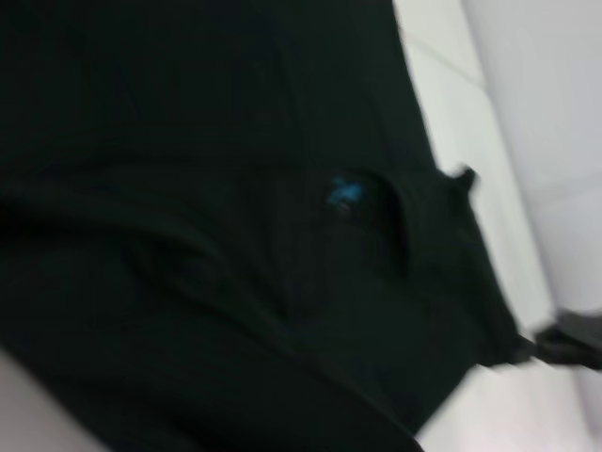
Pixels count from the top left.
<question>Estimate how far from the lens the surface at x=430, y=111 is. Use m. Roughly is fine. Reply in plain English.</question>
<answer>About 0.65 m.</answer>
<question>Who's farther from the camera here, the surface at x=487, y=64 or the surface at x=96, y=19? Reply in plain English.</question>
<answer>The surface at x=487, y=64 lies farther out.</answer>
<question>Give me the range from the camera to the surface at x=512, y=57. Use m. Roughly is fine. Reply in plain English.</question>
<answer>Looks like 0.88 m.</answer>
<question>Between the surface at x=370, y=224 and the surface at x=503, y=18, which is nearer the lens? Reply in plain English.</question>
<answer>the surface at x=370, y=224</answer>
